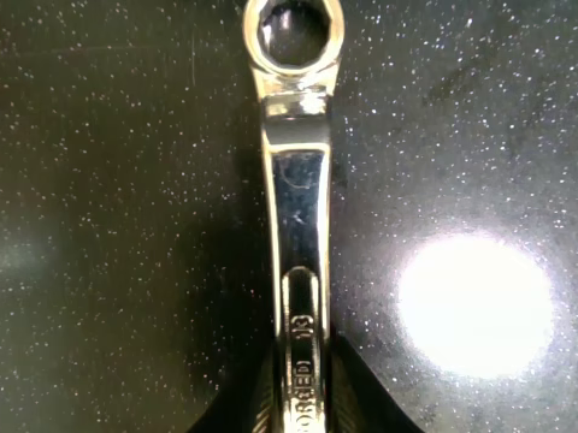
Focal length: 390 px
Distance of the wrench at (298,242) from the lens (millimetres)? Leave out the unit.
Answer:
84
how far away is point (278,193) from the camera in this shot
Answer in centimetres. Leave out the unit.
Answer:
8.4
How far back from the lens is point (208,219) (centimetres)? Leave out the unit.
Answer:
9.9
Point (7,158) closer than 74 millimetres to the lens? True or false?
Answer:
false
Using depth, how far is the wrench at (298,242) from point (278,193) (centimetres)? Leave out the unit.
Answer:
1.1
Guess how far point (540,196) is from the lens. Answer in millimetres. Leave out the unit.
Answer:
96
